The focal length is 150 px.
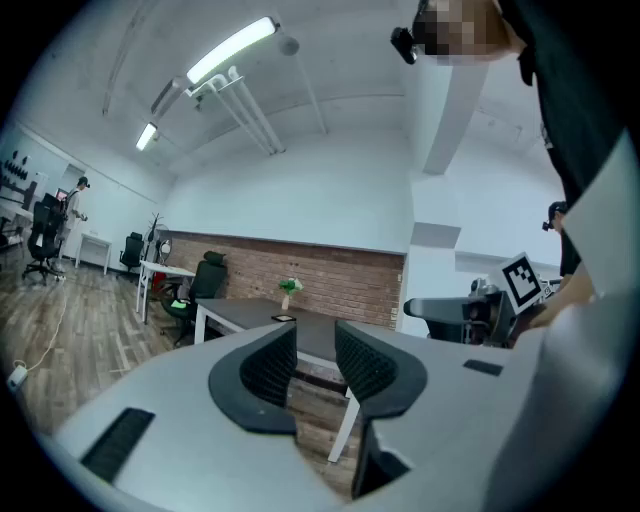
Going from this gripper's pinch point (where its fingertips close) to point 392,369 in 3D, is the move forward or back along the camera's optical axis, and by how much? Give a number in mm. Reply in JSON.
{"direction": "back", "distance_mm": 53}

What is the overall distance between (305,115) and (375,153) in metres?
1.12

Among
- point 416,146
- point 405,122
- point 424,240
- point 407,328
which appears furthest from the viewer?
point 405,122

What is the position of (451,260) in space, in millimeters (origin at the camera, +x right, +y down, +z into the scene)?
(1103, 65, 1017)

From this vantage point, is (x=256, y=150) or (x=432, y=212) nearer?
(x=432, y=212)

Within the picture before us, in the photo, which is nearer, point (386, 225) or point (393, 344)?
point (393, 344)

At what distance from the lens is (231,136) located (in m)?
2.04

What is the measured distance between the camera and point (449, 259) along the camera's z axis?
1.02 m

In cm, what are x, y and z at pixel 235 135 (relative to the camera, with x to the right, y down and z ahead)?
(-144.7, -204.2, 202.7)

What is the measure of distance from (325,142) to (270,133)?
0.77m

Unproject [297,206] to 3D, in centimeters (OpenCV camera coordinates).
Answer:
(-24.1, -52.2, 164.6)

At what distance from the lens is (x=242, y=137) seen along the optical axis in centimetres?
207.0

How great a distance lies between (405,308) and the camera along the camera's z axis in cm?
17.6

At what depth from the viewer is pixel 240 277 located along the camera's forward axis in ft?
5.97

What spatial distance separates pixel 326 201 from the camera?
61.06 inches

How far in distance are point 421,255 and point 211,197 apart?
3.19 m

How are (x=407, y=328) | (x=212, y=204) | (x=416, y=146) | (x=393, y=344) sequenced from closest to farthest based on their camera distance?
(x=393, y=344) → (x=407, y=328) → (x=416, y=146) → (x=212, y=204)

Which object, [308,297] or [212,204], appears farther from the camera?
[212,204]

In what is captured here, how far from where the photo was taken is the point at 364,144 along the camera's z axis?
5.274 feet

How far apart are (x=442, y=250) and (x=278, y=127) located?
2.65 metres

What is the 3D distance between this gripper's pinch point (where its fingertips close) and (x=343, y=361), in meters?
0.03

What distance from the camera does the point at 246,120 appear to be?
150.9 cm

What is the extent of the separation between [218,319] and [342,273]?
3.642ft

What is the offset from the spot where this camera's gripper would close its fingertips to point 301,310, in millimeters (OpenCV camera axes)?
(-176, 506, 1288)

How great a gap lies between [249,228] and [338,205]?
1.13m

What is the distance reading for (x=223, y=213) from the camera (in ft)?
6.71

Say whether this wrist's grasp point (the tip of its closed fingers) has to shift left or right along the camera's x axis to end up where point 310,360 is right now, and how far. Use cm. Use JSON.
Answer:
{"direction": "left", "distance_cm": 4.6}
